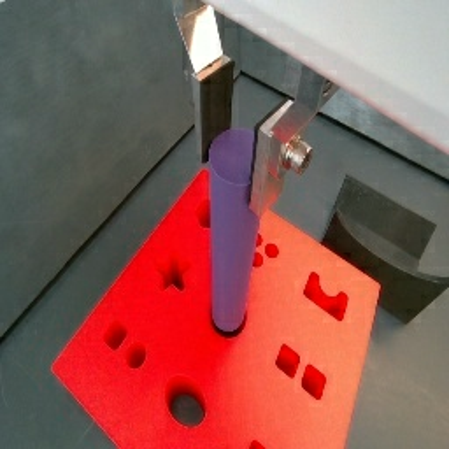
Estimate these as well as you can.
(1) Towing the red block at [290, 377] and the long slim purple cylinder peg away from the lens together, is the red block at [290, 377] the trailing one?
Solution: No
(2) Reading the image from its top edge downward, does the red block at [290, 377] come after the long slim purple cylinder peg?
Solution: Yes
